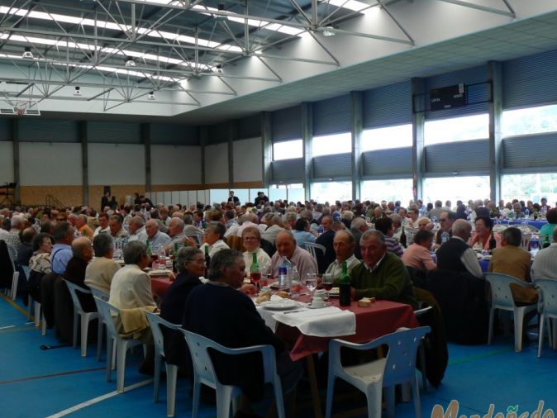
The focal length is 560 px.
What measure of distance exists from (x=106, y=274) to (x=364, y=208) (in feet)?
31.4

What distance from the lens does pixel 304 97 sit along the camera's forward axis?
21.8 metres

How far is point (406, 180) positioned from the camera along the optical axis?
65.7 ft

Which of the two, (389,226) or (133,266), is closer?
(133,266)

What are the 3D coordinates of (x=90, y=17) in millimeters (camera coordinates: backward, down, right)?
(-16133, -5478, -5383)

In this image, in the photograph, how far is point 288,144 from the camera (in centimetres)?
2492

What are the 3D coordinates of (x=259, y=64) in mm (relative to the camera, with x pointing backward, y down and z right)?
(-19542, -5020, -673)

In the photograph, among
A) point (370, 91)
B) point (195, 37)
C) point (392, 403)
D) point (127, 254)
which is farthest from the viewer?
point (370, 91)

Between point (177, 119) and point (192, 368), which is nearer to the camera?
point (192, 368)

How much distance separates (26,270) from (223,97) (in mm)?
15873

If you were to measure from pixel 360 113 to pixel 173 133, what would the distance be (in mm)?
12440

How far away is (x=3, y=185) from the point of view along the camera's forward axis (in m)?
25.0

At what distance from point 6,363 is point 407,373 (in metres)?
4.06

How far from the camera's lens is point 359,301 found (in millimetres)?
3920

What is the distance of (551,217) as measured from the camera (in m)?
7.55

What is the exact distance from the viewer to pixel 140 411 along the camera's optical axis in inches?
163

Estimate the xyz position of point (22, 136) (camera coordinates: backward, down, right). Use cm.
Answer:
(-2625, -337, -1193)

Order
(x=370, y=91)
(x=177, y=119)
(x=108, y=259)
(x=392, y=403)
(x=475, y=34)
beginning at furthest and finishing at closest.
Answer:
(x=177, y=119), (x=370, y=91), (x=475, y=34), (x=108, y=259), (x=392, y=403)

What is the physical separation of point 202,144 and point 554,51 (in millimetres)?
19185

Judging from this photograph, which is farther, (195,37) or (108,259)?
(195,37)

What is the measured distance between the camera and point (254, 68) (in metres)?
19.8

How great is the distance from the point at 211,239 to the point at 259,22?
433 inches

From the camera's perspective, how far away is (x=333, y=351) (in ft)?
11.3
